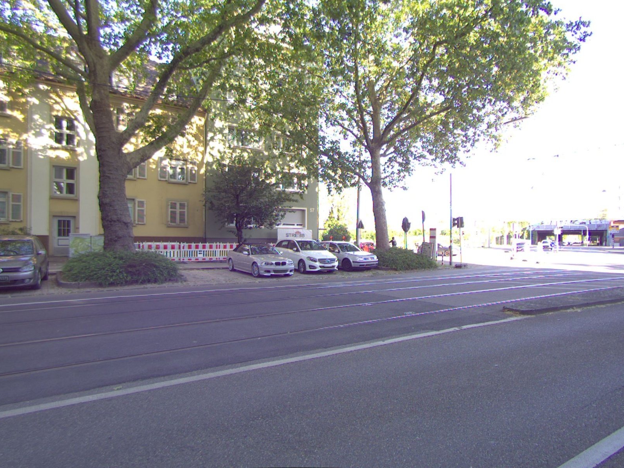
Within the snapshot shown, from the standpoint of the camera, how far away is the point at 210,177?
2762cm

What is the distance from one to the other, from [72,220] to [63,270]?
13.0m

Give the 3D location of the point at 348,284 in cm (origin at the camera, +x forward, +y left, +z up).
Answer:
(1185, -110, -148)

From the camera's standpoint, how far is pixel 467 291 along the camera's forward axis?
1052 centimetres

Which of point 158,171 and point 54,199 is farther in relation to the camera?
point 158,171

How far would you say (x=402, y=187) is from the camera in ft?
85.4

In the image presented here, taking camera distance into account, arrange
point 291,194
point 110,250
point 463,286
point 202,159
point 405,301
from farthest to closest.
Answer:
point 291,194, point 202,159, point 110,250, point 463,286, point 405,301

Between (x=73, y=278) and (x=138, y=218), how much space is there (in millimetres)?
13926

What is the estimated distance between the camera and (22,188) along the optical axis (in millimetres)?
21713

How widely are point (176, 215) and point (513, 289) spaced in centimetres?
2197

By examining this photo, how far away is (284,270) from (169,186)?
47.6 ft

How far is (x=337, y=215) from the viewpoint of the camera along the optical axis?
6781cm

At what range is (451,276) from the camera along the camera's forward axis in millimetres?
14354

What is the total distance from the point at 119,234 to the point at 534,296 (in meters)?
13.2

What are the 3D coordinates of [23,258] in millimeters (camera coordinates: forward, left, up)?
(11049, 8508, -688)

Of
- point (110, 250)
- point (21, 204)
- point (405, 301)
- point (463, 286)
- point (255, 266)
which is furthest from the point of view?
point (21, 204)

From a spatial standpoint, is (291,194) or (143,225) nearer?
(143,225)

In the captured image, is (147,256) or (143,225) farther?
(143,225)

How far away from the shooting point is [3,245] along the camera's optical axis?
40.5 ft

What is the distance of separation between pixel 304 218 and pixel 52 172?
1932 centimetres

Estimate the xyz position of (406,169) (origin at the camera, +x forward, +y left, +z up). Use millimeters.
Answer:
(24560, -5973, 3960)

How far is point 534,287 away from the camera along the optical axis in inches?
453

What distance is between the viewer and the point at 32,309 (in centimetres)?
730
